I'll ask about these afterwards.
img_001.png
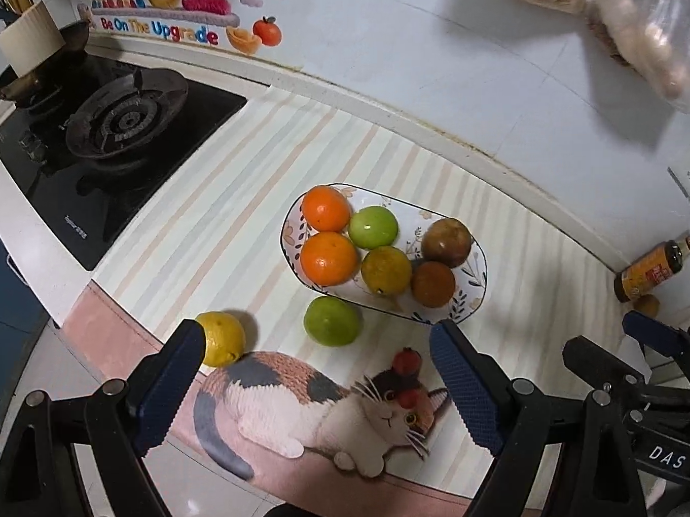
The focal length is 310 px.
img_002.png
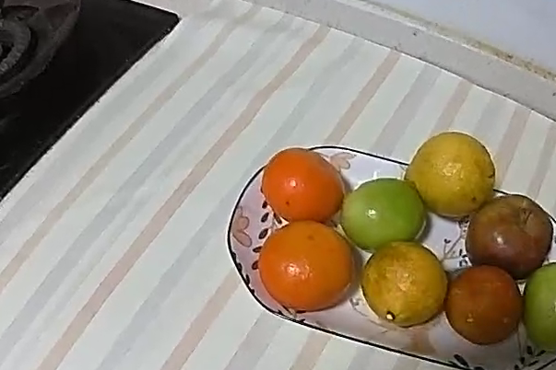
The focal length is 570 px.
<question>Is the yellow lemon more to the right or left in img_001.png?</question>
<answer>Left.</answer>
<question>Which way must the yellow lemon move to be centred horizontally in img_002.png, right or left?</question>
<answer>Left.</answer>
